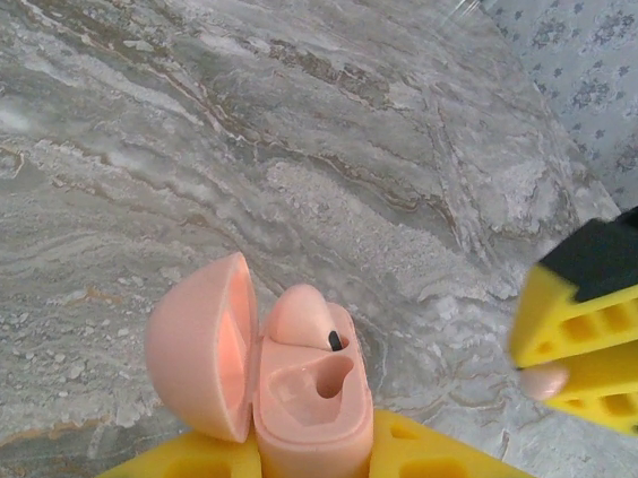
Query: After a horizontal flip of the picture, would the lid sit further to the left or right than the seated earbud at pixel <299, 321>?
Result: right
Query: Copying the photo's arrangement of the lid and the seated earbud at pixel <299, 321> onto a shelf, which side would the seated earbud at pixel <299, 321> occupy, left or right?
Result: right
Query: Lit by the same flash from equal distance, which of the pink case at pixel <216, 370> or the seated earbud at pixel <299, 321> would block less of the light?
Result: the seated earbud
